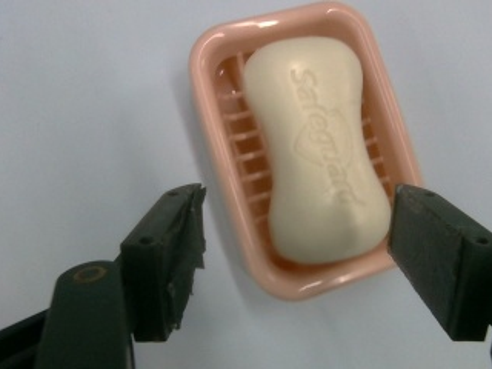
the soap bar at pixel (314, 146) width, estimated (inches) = 1.6
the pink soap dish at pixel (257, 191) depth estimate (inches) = 5.8
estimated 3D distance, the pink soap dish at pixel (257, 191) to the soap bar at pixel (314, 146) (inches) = 1.3
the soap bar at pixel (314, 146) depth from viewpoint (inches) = 5.2
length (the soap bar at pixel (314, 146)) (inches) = 3.7
